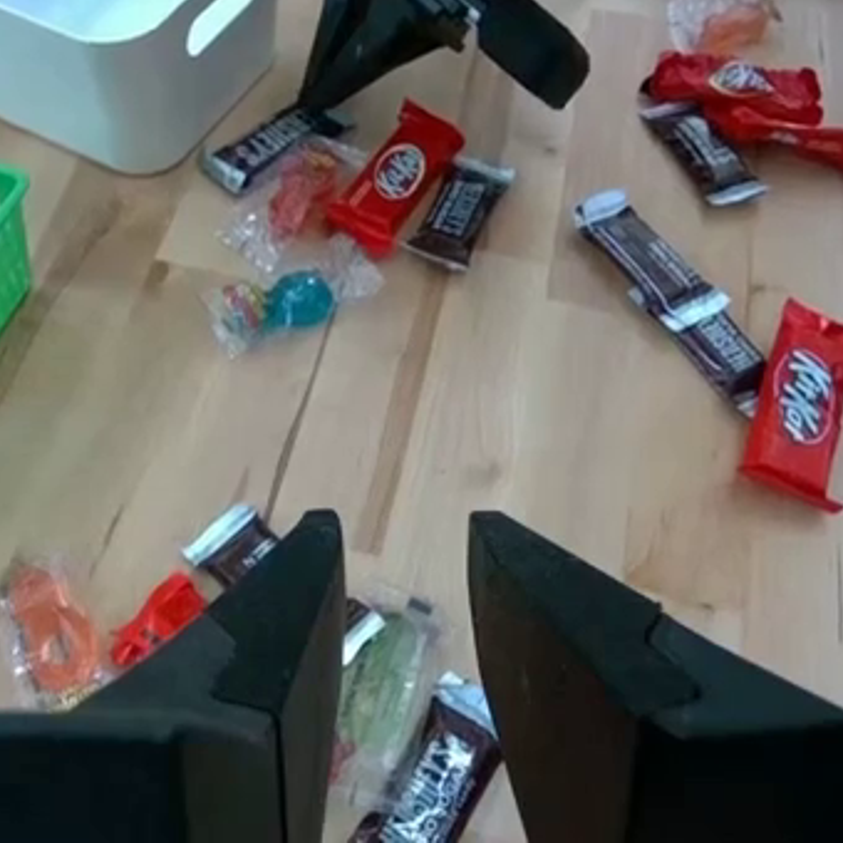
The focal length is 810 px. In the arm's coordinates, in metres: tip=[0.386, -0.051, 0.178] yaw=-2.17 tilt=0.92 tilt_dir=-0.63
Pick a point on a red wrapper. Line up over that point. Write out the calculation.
Red wrapper: at (792, 437)
Where the gripper would land: (345, 762)
Gap right in the picture ≈ 0.173 m
Gap up in the picture ≈ 0.112 m
Picture right, in the arm's axes = (cos(yaw), sin(yaw)) = (cos(-2.17), sin(-2.17)) = (-0.564, -0.826)
Picture up, in the arm's axes = (-sin(yaw), cos(yaw)) = (0.826, -0.564)
Move = gap right × picture right + gap up × picture up = 0.173 × (-0.564, -0.826) + 0.112 × (0.826, -0.564) = (-0.005, -0.206) m
New position = tip + move = (0.386, -0.051) + (-0.005, -0.206) = (0.381, -0.257) m
Length of the move = √((-0.005)² + (-0.206)²) = 0.206 m
Lined up before moving (within 0.02 m)? 0.206 ≥ 0.02, so no
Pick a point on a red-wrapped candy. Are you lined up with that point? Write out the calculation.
Red-wrapped candy: at (715, 83)
Where the gripper would land: (345, 762)
Gap right in the picture ≈ 0.189 m
Gap up in the picture ≈ 0.313 m
Picture right, in the arm's axes = (cos(yaw), sin(yaw)) = (cos(-2.17), sin(-2.17)) = (-0.564, -0.826)
Picture up, in the arm's axes = (-sin(yaw), cos(yaw)) = (0.826, -0.564)
Move = gap right × picture right + gap up × picture up = 0.189 × (-0.564, -0.826) + 0.313 × (0.826, -0.564) = (0.152, -0.333) m
New position = tip + move = (0.386, -0.051) + (0.152, -0.333) = (0.538, -0.384) m
Length of the move = √(0.152² + (-0.333)²) = 0.366 m
Lined up (within 0.02 m)? 0.366 ≥ 0.02, so no
